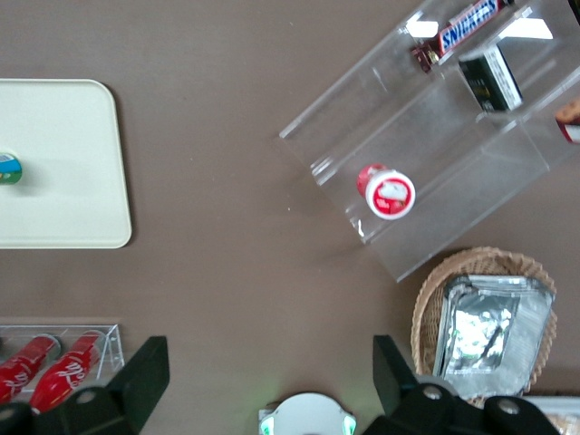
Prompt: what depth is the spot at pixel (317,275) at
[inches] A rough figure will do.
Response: 24 in

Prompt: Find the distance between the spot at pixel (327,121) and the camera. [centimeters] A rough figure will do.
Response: 54 cm

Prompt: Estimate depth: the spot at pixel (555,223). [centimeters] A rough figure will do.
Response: 59 cm

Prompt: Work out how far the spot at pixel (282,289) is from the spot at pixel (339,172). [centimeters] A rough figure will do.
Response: 23 cm

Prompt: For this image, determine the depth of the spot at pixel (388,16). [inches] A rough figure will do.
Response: 20 in

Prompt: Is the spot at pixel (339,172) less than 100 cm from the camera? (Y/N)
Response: Y

